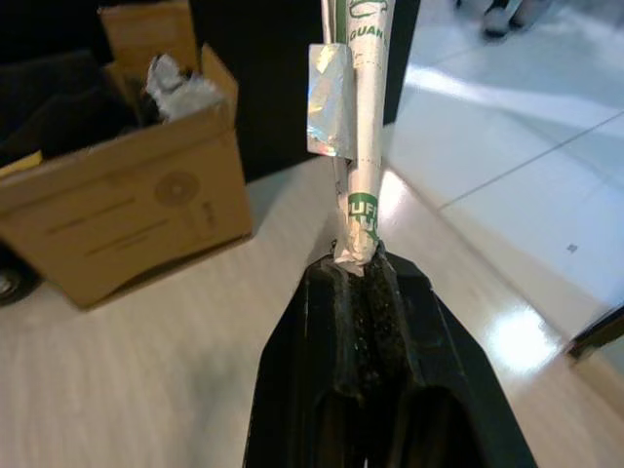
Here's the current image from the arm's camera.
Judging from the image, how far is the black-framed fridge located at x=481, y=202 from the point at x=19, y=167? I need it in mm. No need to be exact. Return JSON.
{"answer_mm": null}
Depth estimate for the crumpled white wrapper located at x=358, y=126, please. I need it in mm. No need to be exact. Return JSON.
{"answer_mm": 96}
